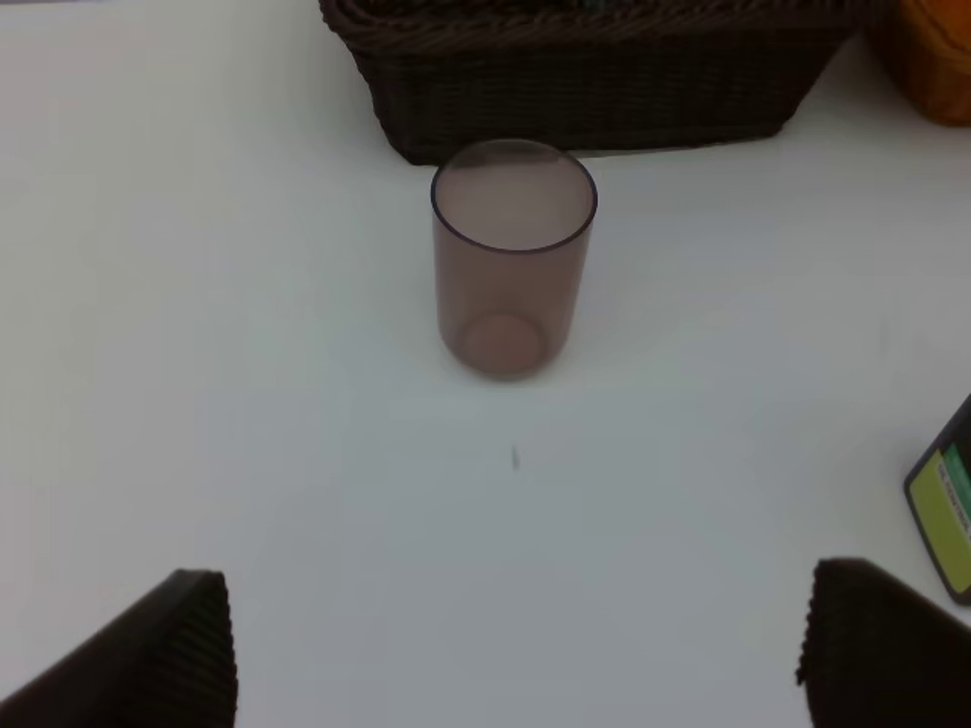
Which is farther from the spot the photo was taken from, the cup @ (513,200) or the dark basket @ (568,75)?
The dark basket is further.

How long is the cup @ (513,200) physically in millimeters?
That's around 106 millimetres.

What width must the gripper clear to close on the cup @ (513,200) in millimeters?
Probably around 60 millimetres.

